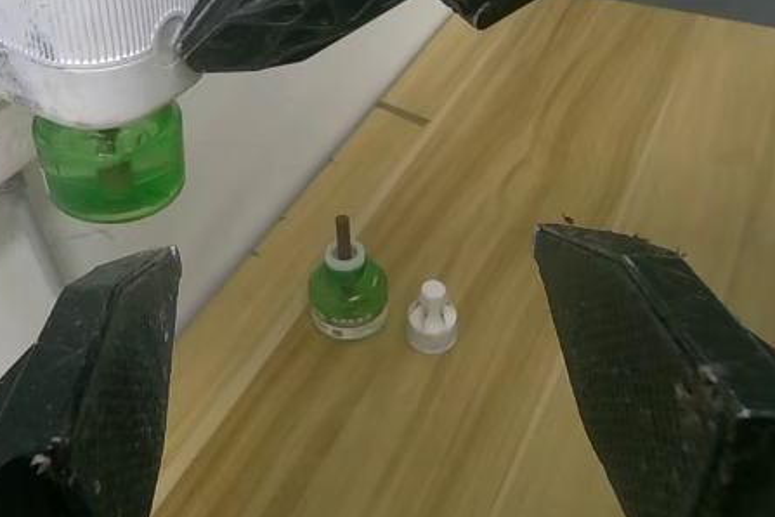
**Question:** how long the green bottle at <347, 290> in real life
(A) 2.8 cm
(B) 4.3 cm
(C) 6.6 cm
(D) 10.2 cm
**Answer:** (C)

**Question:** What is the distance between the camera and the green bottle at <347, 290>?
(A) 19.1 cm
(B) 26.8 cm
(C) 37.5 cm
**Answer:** (C)

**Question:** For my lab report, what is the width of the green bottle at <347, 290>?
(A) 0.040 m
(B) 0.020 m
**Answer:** (A)

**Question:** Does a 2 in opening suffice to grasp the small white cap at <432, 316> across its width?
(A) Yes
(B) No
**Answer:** (A)

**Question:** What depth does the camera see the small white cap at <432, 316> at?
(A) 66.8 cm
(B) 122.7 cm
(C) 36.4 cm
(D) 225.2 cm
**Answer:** (C)

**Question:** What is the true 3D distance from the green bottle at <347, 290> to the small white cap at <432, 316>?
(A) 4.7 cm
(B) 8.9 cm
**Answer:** (A)

